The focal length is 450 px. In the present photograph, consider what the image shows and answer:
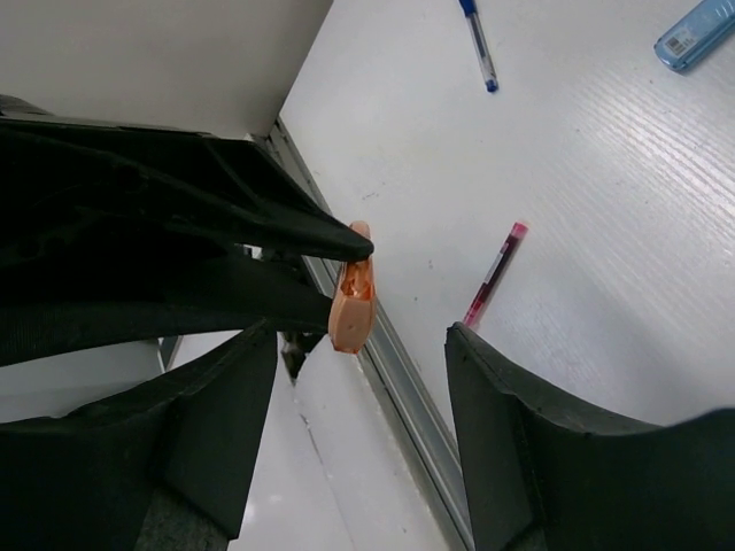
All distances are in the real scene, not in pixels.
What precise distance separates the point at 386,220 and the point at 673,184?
0.922 ft

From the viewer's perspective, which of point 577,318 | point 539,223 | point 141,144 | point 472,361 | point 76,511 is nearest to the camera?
point 76,511

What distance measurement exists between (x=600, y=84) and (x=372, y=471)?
0.432 metres

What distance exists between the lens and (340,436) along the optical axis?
21.37 inches

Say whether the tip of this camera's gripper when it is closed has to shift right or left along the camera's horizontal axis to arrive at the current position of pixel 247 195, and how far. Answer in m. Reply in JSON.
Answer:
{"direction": "left", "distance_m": 0.043}

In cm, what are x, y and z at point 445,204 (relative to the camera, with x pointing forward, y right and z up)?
(44.4, 6.6, 6.6)

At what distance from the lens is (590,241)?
1.105ft

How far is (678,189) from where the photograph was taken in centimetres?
29.6

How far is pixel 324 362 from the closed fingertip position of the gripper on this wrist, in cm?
43.5

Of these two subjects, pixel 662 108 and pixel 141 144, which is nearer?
pixel 141 144

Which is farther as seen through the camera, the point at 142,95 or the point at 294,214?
the point at 142,95

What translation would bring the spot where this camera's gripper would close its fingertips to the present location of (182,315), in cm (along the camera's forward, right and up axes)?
(0.9, -6.3, 0.4)

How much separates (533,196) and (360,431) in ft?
1.042

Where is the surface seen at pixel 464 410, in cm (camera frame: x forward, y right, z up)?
(11.6, 2.2, -3.6)

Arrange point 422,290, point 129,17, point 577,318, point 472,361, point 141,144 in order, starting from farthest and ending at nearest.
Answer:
1. point 129,17
2. point 422,290
3. point 577,318
4. point 141,144
5. point 472,361

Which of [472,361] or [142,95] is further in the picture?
[142,95]

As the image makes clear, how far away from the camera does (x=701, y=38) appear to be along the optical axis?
0.279 metres

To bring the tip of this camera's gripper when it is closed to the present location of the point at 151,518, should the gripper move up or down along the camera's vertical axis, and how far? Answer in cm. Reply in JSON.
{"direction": "down", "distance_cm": 1.9}

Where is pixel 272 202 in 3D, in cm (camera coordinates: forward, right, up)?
(17.6, -4.1, 2.7)

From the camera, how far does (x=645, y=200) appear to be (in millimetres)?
310

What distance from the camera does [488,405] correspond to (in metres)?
0.090

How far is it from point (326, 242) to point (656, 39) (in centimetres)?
30.2

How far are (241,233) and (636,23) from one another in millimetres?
329

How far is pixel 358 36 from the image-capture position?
1.829ft

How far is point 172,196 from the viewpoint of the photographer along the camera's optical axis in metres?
0.143

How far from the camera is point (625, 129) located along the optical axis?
1.055 feet

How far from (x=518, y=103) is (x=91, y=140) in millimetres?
338
